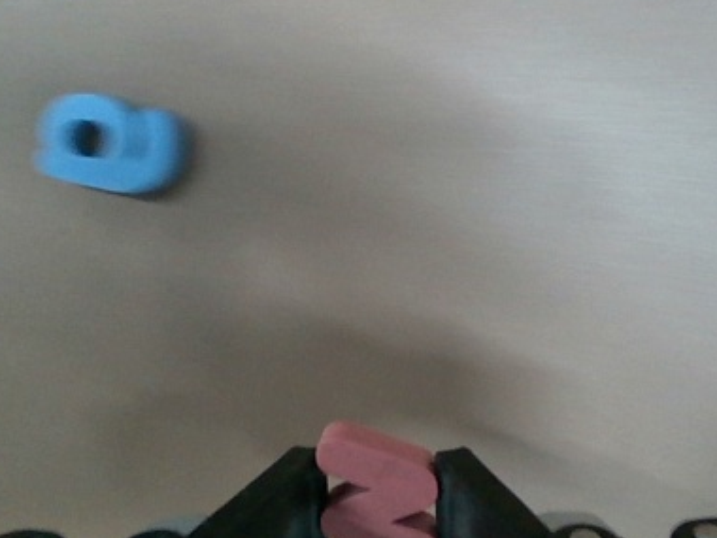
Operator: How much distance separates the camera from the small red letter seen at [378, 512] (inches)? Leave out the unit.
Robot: 5.5
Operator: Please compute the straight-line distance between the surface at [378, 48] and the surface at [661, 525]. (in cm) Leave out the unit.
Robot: 14.8
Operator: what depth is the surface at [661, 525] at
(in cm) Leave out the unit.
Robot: 19.6
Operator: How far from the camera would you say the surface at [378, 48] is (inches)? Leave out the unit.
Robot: 7.3
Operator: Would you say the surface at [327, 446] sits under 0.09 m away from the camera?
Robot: No.
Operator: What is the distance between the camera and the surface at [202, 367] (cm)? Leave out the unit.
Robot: 20.6
